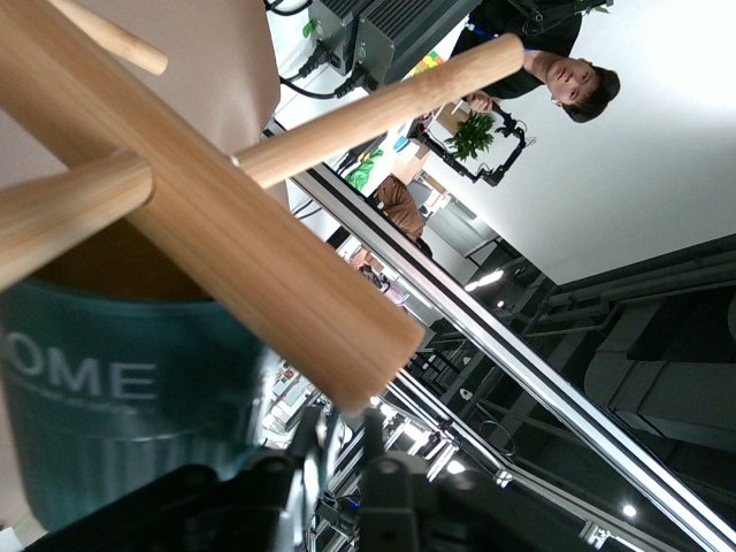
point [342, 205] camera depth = 63.3 cm
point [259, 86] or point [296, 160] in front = point [296, 160]
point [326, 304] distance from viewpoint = 8.4 cm
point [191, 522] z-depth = 10.5 cm
